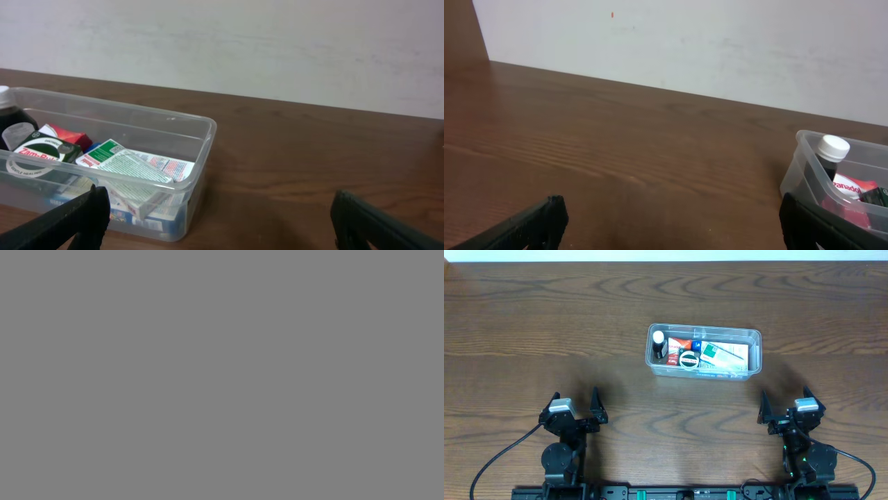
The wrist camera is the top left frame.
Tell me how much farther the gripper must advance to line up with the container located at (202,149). 140 mm
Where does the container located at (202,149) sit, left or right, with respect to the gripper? left
